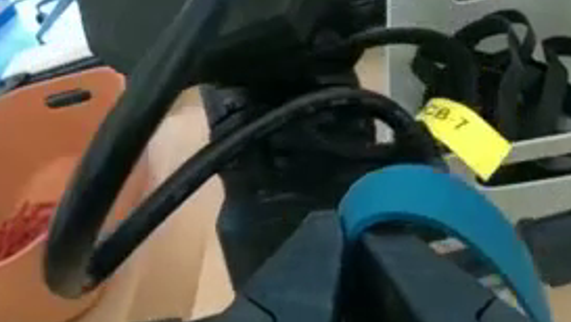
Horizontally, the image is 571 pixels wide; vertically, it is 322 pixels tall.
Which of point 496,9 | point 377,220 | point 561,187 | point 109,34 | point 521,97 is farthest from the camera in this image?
point 496,9

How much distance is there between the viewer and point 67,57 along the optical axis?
2.478 feet

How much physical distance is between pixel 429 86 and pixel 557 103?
0.08 meters

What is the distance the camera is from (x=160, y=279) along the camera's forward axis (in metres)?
0.46

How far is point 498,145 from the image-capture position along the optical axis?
17.9 cm

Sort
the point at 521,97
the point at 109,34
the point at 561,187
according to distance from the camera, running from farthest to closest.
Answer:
the point at 521,97 → the point at 561,187 → the point at 109,34

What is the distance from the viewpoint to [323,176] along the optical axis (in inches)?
7.19

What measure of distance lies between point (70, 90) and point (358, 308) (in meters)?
0.51

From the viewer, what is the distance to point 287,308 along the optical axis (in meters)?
0.07

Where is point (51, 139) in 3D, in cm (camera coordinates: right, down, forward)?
(-20.3, -1.9, 58.9)

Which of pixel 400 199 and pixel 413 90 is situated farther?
pixel 413 90

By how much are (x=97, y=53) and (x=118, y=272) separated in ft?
1.13

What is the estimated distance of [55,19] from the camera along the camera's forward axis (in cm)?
329.2

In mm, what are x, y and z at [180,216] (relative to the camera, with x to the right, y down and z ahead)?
(-76, 40, 499)

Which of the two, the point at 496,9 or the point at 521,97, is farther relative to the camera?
the point at 496,9

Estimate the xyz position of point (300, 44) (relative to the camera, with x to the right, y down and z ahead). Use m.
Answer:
(0.004, -0.030, 0.175)

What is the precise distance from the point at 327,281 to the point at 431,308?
0.01 metres

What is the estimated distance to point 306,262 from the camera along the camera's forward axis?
8.4 cm

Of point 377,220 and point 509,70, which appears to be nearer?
point 377,220

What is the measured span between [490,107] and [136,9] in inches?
11.42

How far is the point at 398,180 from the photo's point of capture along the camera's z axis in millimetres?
106

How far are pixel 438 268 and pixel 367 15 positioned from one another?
0.53 meters

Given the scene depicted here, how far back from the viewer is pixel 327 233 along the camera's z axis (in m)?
0.10
